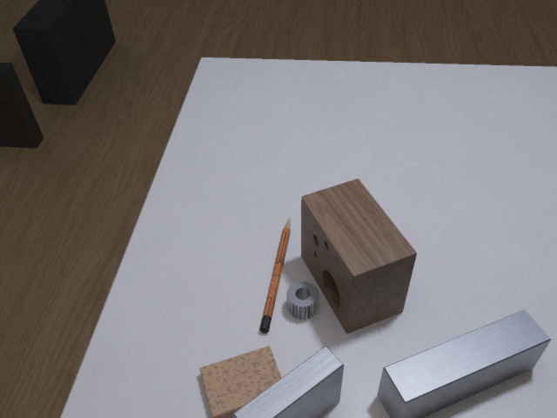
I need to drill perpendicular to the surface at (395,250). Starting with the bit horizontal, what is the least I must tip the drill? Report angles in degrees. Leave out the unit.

90

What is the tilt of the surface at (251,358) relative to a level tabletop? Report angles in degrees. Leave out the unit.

0

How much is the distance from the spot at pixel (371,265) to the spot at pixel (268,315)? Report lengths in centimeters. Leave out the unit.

10.7

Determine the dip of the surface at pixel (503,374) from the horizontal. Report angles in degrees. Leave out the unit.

90

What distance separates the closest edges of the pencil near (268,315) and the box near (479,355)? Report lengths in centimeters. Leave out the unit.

10.0

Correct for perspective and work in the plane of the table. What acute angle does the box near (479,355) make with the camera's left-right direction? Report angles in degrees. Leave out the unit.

22

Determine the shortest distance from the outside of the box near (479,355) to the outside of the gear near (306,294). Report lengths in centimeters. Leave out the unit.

8.4

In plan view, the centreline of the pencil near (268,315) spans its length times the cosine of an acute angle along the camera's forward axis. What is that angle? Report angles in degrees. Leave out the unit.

12

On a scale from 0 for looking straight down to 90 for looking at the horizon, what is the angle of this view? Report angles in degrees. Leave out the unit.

45

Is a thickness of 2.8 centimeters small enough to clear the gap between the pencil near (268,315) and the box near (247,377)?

Nope.

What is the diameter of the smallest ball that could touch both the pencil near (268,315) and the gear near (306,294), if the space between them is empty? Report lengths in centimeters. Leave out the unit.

1.0

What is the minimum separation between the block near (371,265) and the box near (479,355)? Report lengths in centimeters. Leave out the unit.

5.7

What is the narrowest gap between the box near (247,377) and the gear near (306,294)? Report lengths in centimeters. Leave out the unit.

3.8

